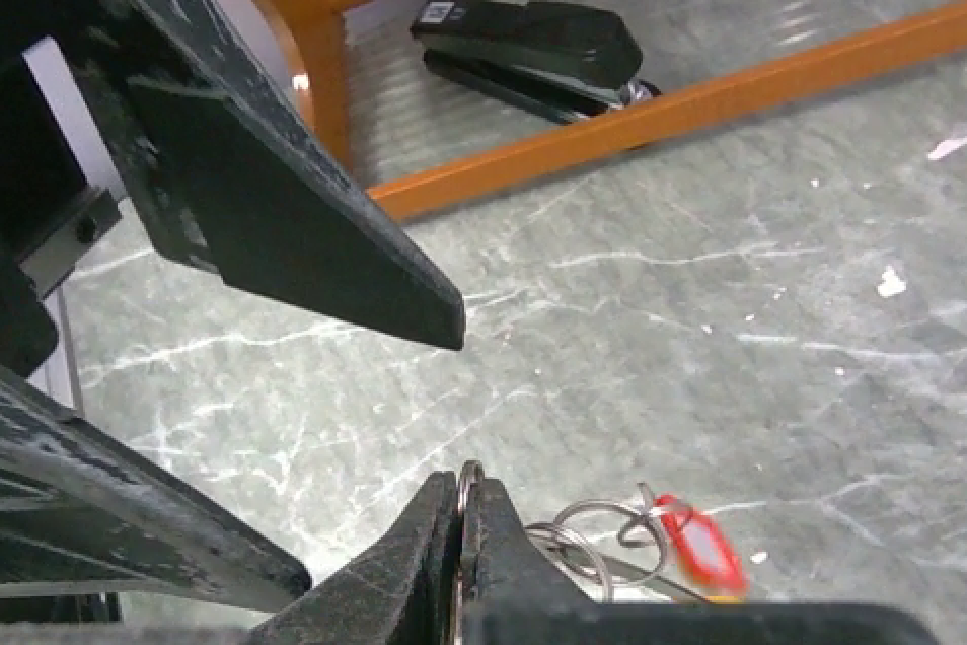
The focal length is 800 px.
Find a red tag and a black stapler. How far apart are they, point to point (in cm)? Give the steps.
Red tag: pixel (706, 552), depth ≈ 34.8 cm
Black stapler: pixel (560, 61), depth ≈ 38.6 cm
Gap across the image ≈ 23.8 cm
Depth gap = 38.6 - 34.8 = 3.8 cm
Distance = √(gap across the image² + depth gap²) = √(23.8² + 3.8²) = 24.1 cm
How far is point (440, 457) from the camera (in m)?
0.41
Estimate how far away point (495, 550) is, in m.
0.10
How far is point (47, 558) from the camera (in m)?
0.13
